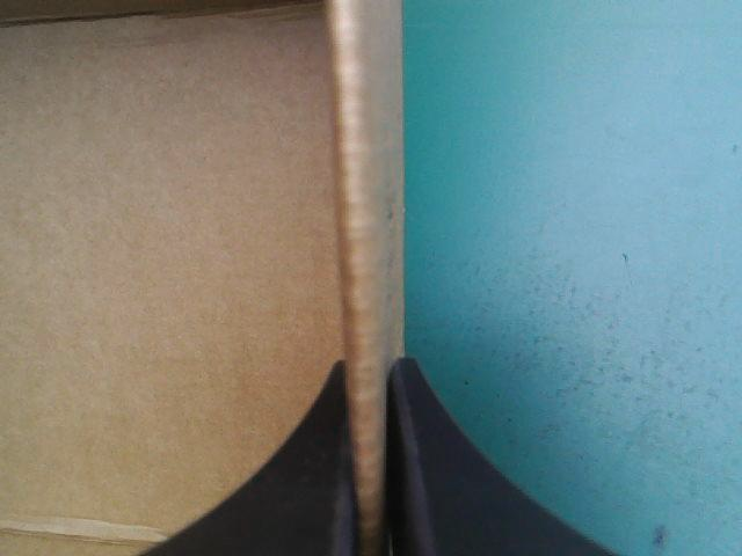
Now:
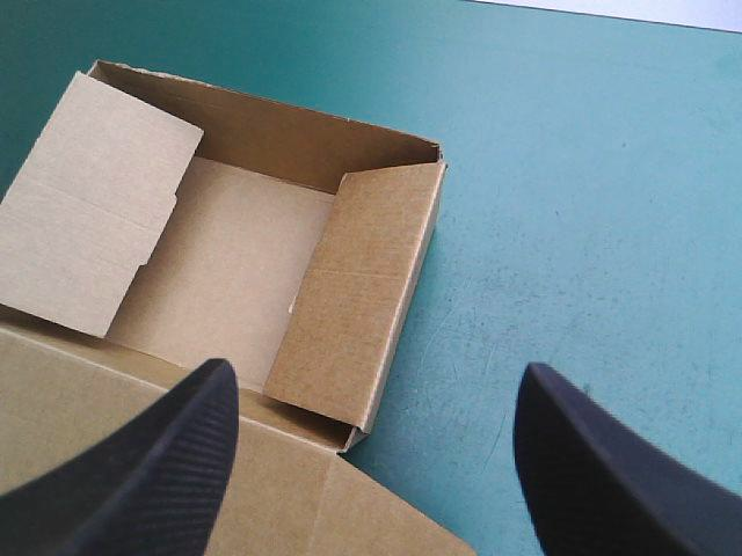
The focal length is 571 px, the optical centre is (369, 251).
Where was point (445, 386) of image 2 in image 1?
hidden
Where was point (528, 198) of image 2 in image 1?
[581, 237]
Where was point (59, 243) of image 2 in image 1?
out of view
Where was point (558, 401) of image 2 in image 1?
on the gripper
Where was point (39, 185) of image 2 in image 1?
out of view
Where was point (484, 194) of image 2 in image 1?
[519, 233]
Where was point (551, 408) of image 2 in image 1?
on the gripper
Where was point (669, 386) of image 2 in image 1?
out of view
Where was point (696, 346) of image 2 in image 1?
out of view
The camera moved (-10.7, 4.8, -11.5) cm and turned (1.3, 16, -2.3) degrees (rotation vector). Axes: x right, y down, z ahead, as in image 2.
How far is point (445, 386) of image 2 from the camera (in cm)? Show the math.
Same point in image 1: hidden, so can't triangulate
Estimated depth ~ 43.5 cm
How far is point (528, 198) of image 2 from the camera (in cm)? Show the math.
Same point in image 1: (581, 237)
Lens distortion: small
Without the rotation = (581, 237) rotated by (-1.3, -16, 2.3) degrees = (413, 255)
Shift in x = 413 - 528 = -115 px
Pixels from centre = 413 - 369 = 44 px
Depth = (focal length * move right - pixels from centre * move ahead) / shift = (571 * (-10.7) - 44 * (-11.5)) / (-115) = (-6109.7 - (-506)) / (-115) = -5603.7 / (-115) = 48.7 cm
